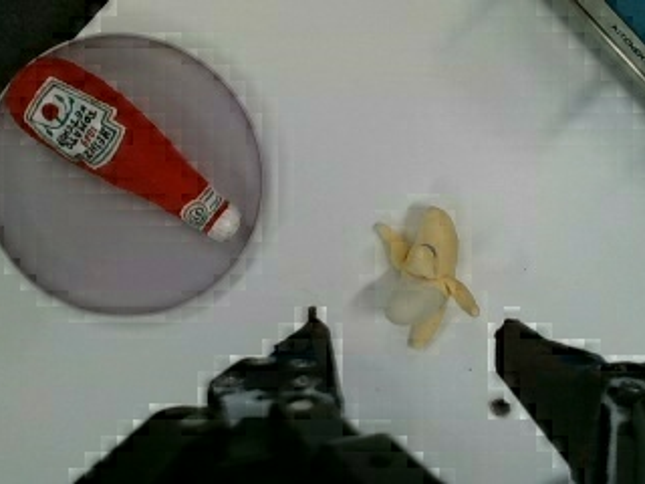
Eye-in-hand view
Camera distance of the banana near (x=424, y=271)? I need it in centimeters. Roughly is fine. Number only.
55
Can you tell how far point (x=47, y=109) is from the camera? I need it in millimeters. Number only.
480
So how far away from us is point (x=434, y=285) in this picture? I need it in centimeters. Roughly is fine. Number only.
56
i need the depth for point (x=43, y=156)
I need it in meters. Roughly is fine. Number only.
0.52
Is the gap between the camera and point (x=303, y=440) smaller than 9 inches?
Yes.
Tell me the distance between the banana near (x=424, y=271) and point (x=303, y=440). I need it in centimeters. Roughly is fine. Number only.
47
